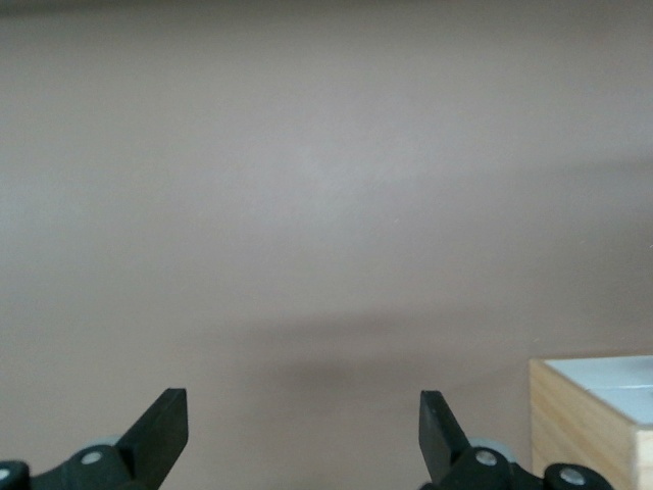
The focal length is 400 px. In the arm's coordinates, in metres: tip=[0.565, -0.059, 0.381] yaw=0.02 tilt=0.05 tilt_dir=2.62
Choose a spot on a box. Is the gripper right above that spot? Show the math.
Box: pixel (587, 424)
Going straight down, the gripper lands at: (334, 276)
Offset right in the picture ≈ 0.274 m
Offset up in the picture ≈ -0.147 m
Picture right, in the arm's axes = (cos(yaw), sin(yaw)) = (cos(0.02), sin(0.02)) = (1.000, 0.020)
Picture up, in the arm's axes = (-sin(yaw), cos(yaw)) = (-0.020, 1.000)
Move = offset right × picture right + offset up × picture up = 0.274 × (1.000, 0.020) + (-0.147) × (-0.020, 1.000) = (0.277, -0.142) m
Target = tip + move = (0.565, -0.059) + (0.277, -0.142) = (0.842, -0.201) m
Distance to move = √(0.277² + (-0.142)²) = 0.311 m
Lined up (within 0.02 m)? 0.311 ≥ 0.02, so no
